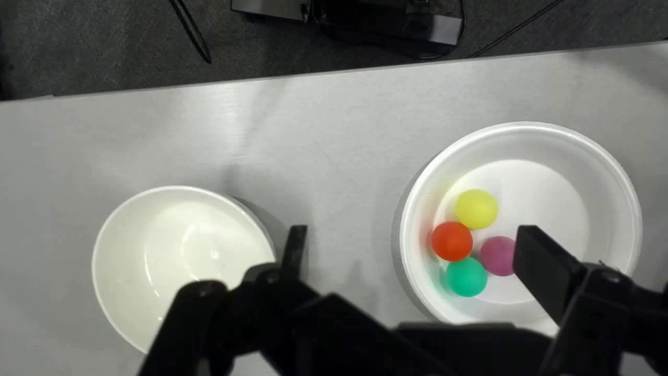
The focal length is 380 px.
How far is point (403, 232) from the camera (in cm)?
38.1
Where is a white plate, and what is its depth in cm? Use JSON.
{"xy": [548, 196], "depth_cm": 38.4}
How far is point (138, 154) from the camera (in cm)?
41.5
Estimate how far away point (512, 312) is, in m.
0.404
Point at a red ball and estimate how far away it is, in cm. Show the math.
Position in the image: (452, 242)
Endpoints: (430, 241), (472, 241)
Size in the image = 472 - 430 = 42 px
Actual size ~ 3.9 cm
Depth = focal length * actual size / size in the image = 380 * 3.9 / 42 = 35.3 cm
